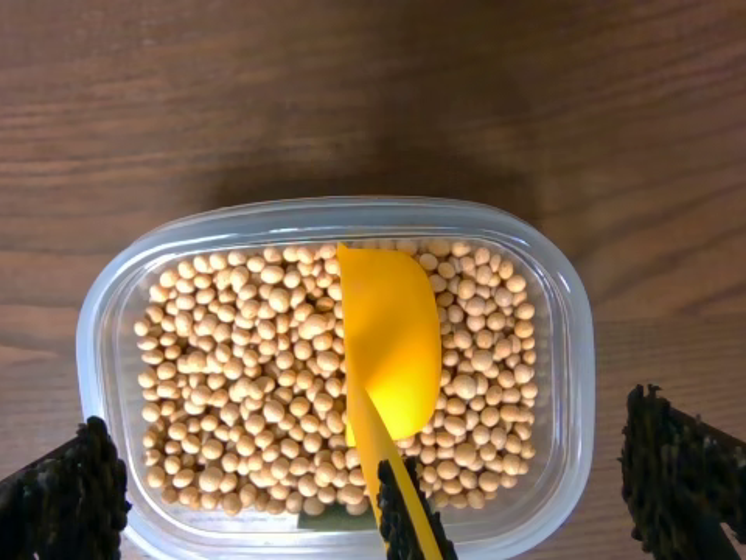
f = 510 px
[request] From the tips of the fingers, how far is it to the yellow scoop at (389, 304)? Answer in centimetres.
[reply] 6.2cm
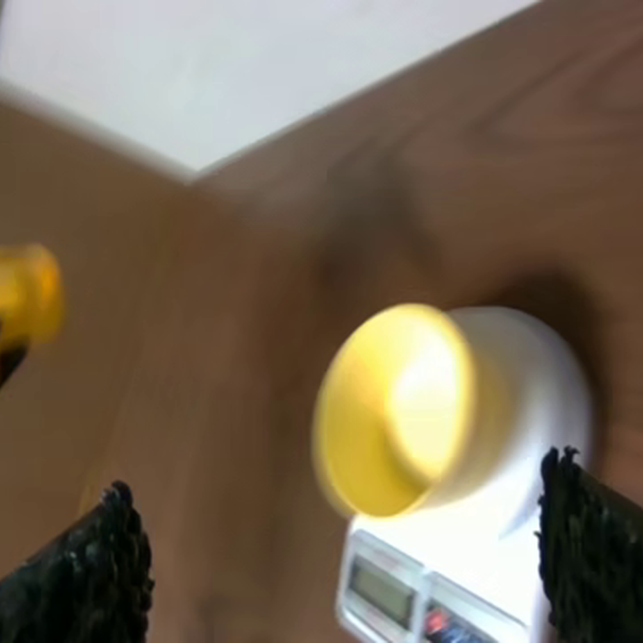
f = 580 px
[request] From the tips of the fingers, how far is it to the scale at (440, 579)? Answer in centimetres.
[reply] 27.2cm
